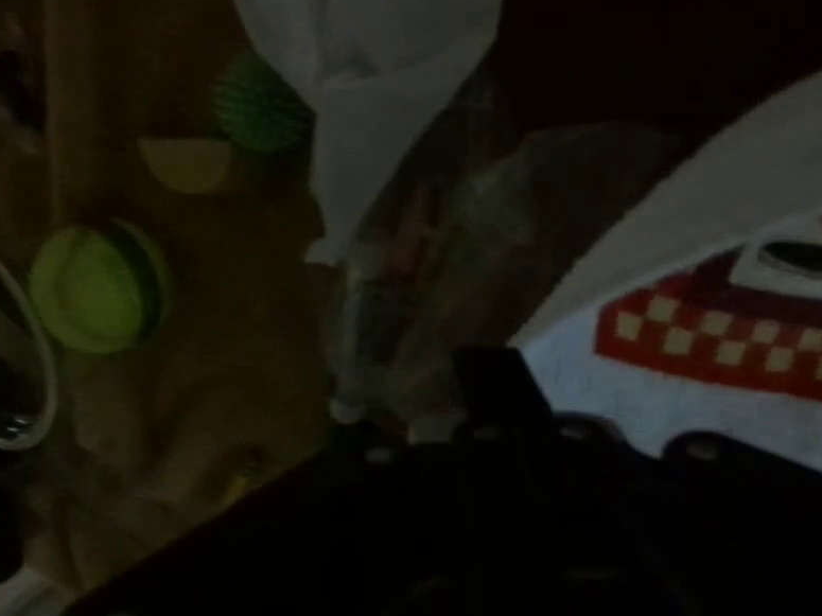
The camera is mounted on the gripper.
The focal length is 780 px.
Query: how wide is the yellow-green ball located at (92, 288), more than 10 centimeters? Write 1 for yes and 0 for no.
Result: 0
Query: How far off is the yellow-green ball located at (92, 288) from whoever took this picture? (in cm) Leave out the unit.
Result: 34.1
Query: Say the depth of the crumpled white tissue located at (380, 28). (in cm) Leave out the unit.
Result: 25.1
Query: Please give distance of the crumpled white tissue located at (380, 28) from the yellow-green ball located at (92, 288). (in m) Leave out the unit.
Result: 0.174
